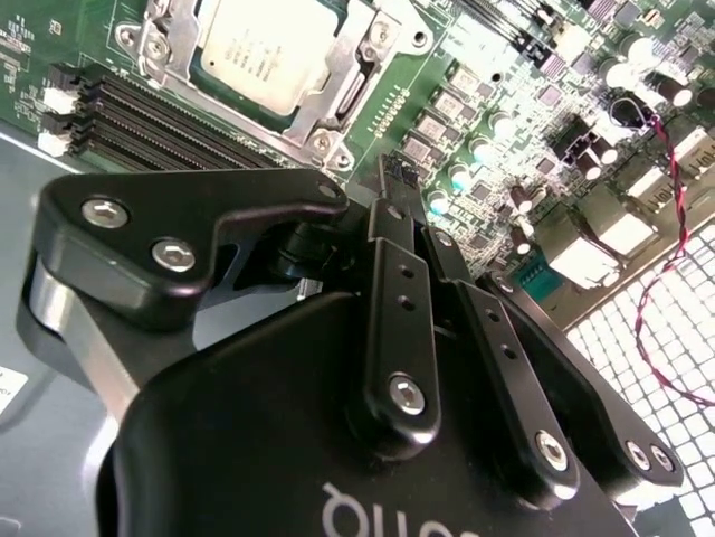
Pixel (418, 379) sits 0.07 m from the camera.
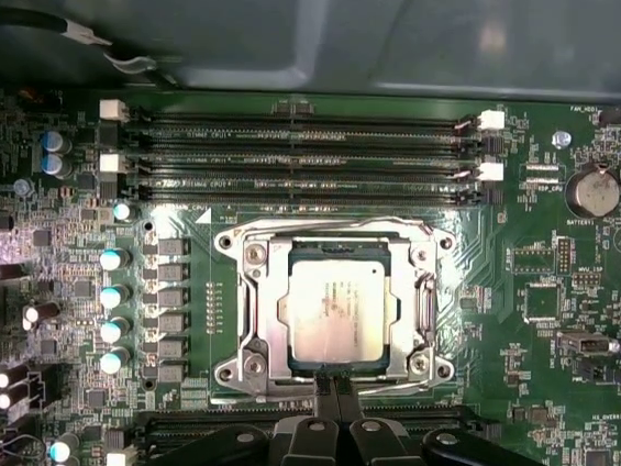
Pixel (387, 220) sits 0.19 m from the camera.
